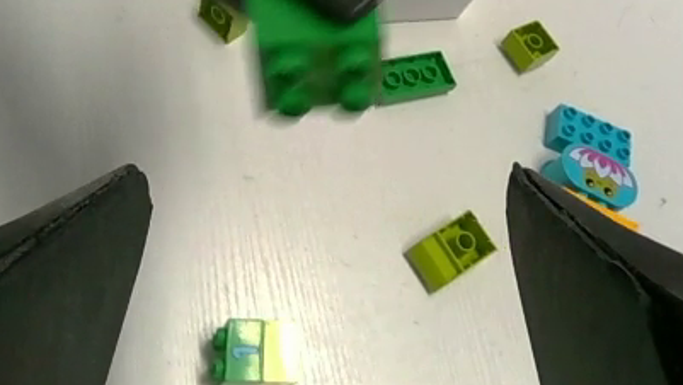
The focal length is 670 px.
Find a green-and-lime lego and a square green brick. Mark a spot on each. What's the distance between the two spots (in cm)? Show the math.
Green-and-lime lego: pixel (317, 63), depth ≈ 16.7 cm
Square green brick: pixel (530, 46), depth ≈ 54.0 cm
Offset across the image ≈ 15.6 cm
Depth offset = 54.0 − 16.7 = 37.3 cm
Straight-line distance = √(offset across the image² + depth offset²) = √(15.6² + 37.3²) = 40.4 cm
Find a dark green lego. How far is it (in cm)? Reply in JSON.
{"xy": [409, 77], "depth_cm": 49.9}
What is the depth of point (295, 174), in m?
0.439
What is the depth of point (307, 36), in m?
0.161
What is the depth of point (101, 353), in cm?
12.2
